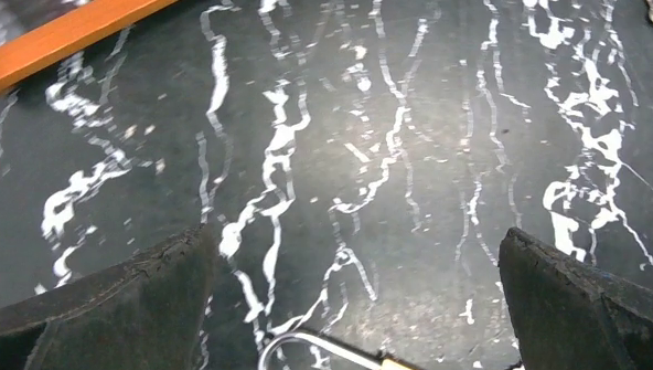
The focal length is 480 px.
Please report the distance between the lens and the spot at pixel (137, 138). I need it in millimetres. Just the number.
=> 308
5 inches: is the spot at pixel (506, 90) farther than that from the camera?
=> Yes
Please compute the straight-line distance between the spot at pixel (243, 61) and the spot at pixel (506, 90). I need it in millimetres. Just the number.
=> 176
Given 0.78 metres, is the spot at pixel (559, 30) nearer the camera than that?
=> Yes
